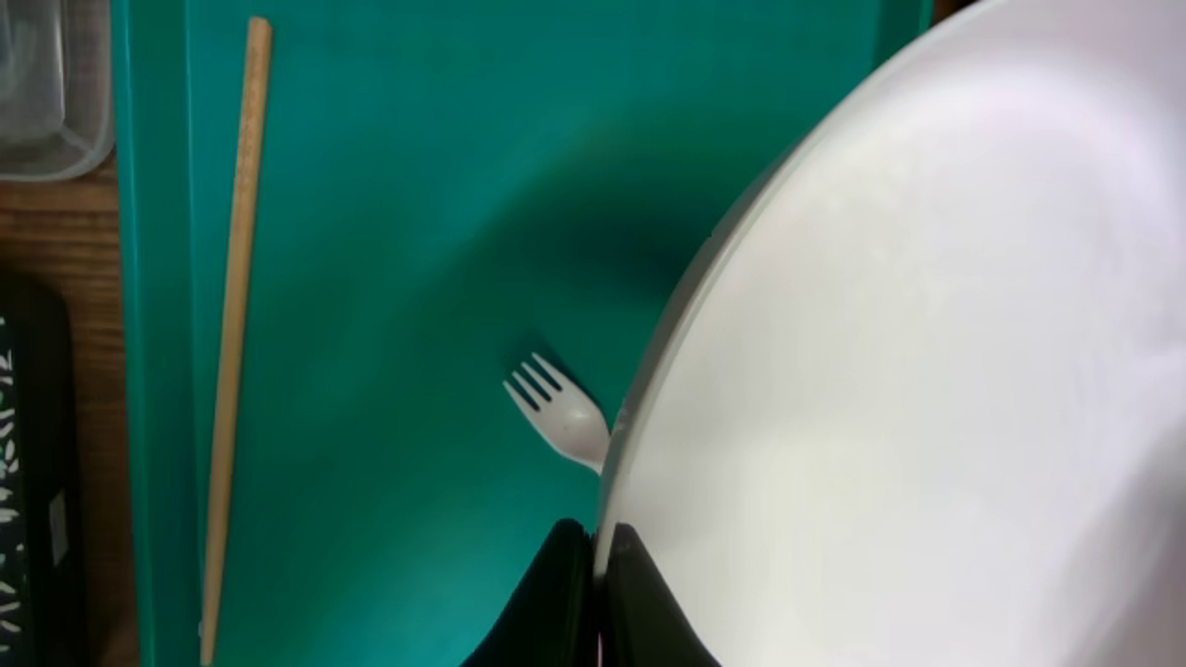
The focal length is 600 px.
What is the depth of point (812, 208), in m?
0.10
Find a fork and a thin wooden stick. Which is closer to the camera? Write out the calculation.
Fork: at (566, 417), depth ≈ 25.3 cm
Thin wooden stick: at (256, 30), depth ≈ 20.4 cm
Depths: 20.4 < 25.3
Closer to the camera: thin wooden stick
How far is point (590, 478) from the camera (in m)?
0.27
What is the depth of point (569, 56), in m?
0.23
